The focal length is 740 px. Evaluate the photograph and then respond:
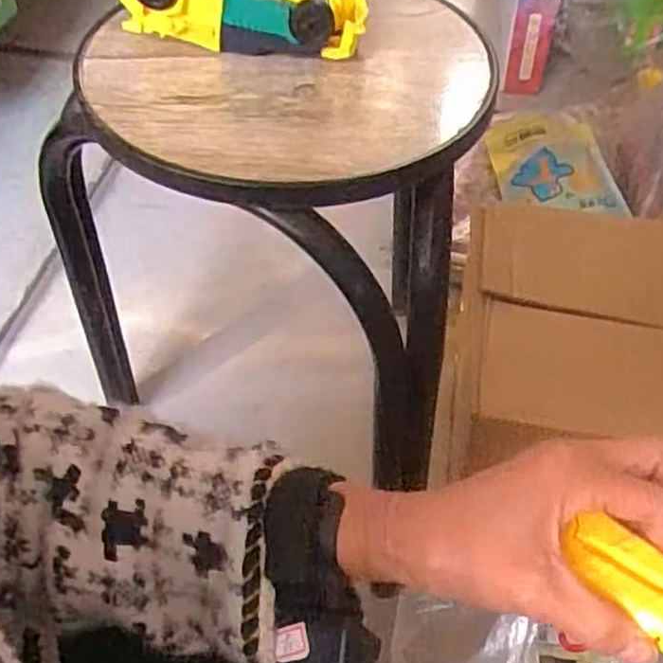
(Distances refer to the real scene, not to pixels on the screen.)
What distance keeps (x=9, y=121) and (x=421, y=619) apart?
105.7 cm

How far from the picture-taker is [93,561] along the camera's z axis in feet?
1.08

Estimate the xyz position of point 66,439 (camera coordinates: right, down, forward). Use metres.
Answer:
(-0.122, 0.051, 0.347)

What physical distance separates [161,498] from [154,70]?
309mm

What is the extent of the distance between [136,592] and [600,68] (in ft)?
4.12

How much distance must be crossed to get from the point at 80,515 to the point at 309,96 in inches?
11.69

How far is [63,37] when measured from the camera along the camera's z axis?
52.61 inches

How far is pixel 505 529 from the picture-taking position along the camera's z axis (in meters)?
0.29

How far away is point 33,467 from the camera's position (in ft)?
1.12

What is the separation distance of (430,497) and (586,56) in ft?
3.80

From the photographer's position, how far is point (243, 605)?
12.41 inches

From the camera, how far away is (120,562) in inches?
12.93

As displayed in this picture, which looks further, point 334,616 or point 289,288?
point 289,288

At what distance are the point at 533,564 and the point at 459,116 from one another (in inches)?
11.62

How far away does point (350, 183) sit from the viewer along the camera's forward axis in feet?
1.44

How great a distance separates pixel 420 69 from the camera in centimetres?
51.6

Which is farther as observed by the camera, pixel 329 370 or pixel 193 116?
pixel 329 370

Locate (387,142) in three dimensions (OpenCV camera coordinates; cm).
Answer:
(3.6, -11.5, 46.4)

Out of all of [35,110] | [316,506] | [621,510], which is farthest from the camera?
[35,110]

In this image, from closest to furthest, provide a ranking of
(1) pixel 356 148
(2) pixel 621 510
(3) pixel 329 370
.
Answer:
(2) pixel 621 510
(1) pixel 356 148
(3) pixel 329 370

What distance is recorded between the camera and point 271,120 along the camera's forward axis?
1.567ft

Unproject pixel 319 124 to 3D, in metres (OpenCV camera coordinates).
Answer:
(-0.006, -0.128, 0.473)

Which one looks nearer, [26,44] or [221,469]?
[221,469]
